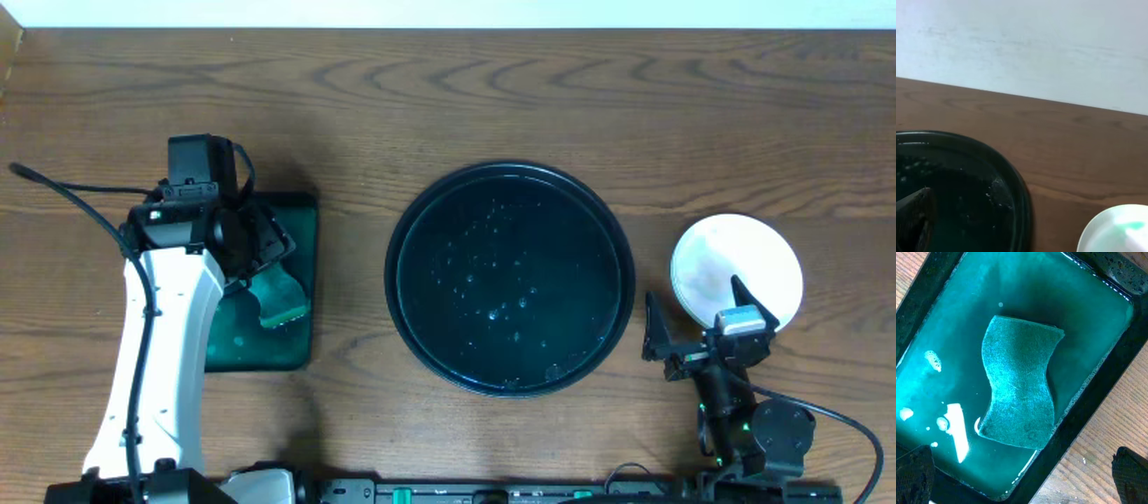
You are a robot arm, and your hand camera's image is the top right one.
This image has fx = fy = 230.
| end effector aim correction toward the plate seen at (1128, 232) | right by 4 inches; down by 6 inches |
| approach-axis distance from the fingertips to the plate seen at (1128, 232) | 5 inches |
